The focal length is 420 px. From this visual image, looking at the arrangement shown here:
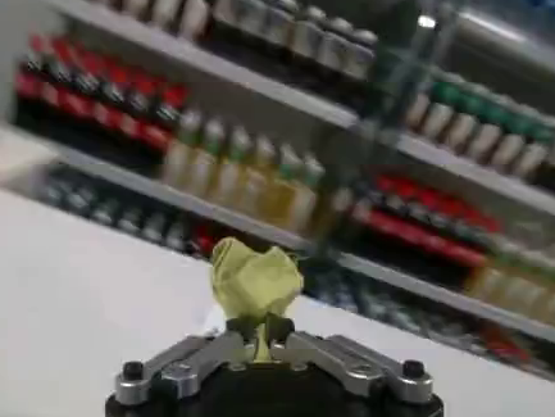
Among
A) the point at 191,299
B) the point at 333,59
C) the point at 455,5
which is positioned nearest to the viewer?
the point at 191,299

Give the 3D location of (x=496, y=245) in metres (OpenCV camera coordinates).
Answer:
(0.647, 0.112, 1.324)

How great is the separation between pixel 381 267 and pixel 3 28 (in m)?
1.380

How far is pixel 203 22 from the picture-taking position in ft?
3.502

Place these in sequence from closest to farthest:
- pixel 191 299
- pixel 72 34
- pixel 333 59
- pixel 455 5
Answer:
pixel 191 299, pixel 455 5, pixel 333 59, pixel 72 34

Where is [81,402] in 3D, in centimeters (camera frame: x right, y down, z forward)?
(-15.9, 15.7, 32.3)

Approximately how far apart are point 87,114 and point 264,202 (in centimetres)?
52.4

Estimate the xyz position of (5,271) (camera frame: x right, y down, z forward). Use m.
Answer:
(-0.294, 0.068, 0.426)

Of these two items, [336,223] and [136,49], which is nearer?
[336,223]

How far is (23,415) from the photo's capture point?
0.290 metres

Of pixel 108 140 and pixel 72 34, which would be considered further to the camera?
pixel 72 34

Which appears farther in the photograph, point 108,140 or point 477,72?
point 477,72

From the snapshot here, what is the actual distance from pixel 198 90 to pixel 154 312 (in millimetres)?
1037

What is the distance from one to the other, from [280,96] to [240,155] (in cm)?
18.6

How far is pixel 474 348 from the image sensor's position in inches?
54.07

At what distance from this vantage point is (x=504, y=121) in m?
1.235

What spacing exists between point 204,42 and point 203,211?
44.2 centimetres

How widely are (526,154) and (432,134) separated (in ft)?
0.909

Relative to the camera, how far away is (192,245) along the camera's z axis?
120.4 cm

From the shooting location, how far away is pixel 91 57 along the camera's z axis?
114.2 cm

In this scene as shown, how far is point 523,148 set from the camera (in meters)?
1.259

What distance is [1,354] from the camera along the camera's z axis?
0.329m

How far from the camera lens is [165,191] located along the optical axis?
1.110 m
